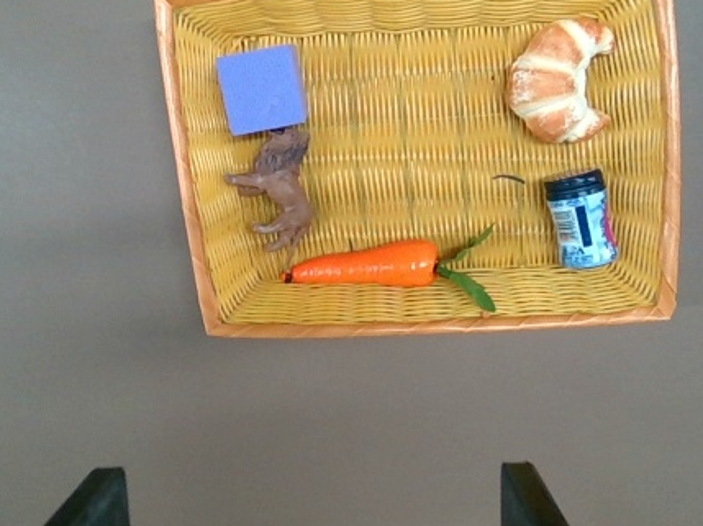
The forward distance from the fingertips along the gripper's pointing direction to the yellow tray located at 184,159 is 35.7 cm.
Lining up the fingers on the yellow tray located at 184,159 means moving them 12.6 cm to the left and 8.6 cm up.
